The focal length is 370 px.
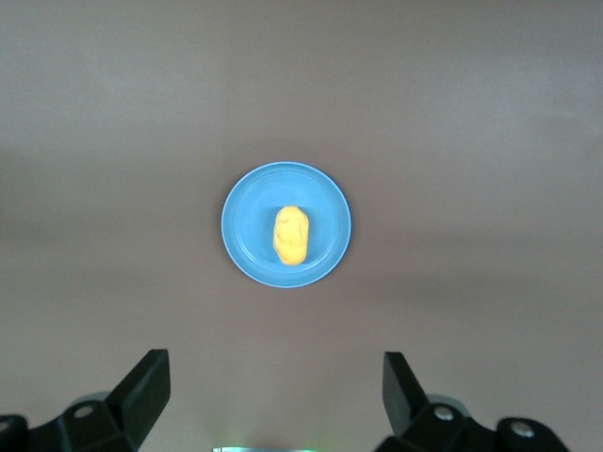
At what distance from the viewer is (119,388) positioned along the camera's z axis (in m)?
0.119

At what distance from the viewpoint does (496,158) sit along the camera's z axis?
0.558 meters

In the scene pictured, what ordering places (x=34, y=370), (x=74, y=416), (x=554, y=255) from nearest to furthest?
(x=74, y=416) → (x=554, y=255) → (x=34, y=370)

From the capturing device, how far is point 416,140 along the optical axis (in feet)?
1.820

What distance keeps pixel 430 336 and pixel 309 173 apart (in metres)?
0.341

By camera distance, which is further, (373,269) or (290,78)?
(373,269)

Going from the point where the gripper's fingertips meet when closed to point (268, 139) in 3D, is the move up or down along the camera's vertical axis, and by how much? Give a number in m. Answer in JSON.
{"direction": "up", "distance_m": 0.193}

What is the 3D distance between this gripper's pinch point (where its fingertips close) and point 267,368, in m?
0.500

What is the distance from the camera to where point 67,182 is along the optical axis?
0.561 m

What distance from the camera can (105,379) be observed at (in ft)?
2.065

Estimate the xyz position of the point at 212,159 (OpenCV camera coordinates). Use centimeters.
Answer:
(-14.0, -10.4, 55.8)

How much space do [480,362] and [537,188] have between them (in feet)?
0.998

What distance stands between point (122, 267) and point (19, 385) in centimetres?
29.2

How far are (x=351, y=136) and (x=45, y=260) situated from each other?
1.735ft

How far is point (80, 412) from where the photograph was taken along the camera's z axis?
0.341 feet

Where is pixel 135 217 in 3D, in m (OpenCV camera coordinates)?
(-0.267, -0.016, 0.574)

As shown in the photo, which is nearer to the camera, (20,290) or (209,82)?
(209,82)

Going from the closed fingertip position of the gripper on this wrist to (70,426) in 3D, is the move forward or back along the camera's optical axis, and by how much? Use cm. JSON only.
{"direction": "back", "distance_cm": 6.4}

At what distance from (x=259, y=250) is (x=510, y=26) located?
1.628ft

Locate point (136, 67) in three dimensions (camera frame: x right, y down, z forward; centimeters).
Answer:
(-24.5, -23.4, 52.9)

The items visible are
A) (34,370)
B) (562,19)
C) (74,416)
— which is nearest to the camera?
(74,416)

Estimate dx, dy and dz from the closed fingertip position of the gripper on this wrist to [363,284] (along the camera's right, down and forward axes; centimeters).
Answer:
(10.8, 3.4, 43.4)

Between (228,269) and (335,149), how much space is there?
0.842 feet

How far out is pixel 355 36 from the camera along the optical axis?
20.63 inches

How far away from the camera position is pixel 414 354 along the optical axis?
620 millimetres

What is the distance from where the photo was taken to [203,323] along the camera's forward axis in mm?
610

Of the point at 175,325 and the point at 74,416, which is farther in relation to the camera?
the point at 175,325
